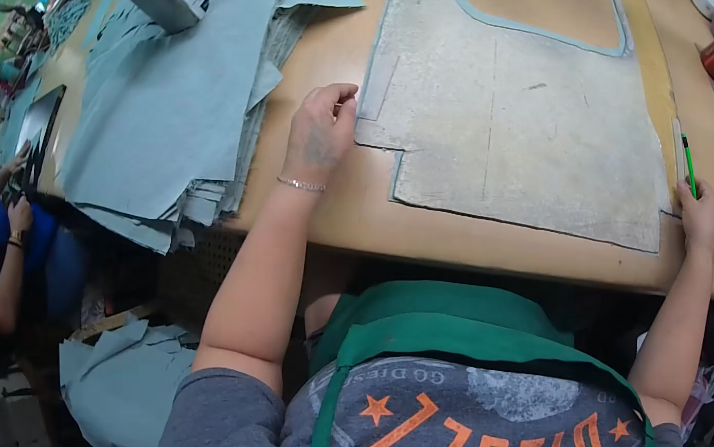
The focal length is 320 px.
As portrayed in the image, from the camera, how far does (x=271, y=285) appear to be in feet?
0.857

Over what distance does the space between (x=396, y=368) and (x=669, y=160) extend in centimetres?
45.2

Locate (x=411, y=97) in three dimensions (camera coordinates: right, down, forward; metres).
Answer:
(0.062, -0.150, 0.352)

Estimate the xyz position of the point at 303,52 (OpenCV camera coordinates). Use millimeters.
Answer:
(-78, -236, 390)

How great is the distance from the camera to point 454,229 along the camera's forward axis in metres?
0.321

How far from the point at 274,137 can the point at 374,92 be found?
0.442 ft

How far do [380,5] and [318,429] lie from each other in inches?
19.03

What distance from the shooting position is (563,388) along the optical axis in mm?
149

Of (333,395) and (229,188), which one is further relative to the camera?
(229,188)

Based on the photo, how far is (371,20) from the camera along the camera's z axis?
376 mm

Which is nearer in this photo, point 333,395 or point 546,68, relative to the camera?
point 333,395

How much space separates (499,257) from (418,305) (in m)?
0.101

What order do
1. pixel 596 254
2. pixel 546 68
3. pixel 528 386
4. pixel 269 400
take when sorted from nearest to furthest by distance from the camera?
1. pixel 528 386
2. pixel 269 400
3. pixel 596 254
4. pixel 546 68

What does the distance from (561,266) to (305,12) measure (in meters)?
0.472

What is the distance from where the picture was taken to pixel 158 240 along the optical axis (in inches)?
14.35

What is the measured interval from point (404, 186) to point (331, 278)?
7.79 inches

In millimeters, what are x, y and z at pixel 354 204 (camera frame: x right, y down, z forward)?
(-3, -21, 347)

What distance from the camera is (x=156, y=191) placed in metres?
0.355

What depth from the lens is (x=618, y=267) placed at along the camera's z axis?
10.76 inches

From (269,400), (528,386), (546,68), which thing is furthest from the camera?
(546,68)

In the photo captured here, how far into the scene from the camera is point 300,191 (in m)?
0.279

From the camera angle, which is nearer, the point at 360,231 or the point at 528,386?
the point at 528,386

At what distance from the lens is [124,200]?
374mm
